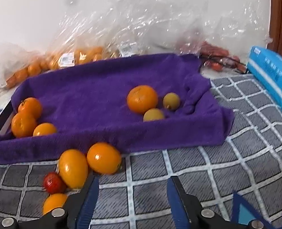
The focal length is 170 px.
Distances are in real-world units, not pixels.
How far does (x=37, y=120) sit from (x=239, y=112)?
309 mm

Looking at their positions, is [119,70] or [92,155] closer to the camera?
[92,155]

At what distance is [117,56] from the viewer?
14.99 inches

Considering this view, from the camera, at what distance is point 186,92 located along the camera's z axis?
26.0cm

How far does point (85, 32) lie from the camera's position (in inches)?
15.72

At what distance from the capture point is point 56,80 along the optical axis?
1.087 feet

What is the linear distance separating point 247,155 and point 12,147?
28.6cm

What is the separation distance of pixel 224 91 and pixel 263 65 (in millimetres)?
109

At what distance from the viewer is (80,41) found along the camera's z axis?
1.329ft

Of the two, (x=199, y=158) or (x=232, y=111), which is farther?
(x=232, y=111)

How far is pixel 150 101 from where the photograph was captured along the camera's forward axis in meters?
0.23

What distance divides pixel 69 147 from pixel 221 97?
0.23 m

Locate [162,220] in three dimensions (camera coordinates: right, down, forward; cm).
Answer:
(2.0, 9.0, 12.8)

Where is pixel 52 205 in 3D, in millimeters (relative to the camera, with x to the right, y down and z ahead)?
(-76, 76, 121)

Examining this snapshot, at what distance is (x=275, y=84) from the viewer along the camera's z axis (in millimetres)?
240

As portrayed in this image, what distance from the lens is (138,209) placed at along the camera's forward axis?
14.0 cm

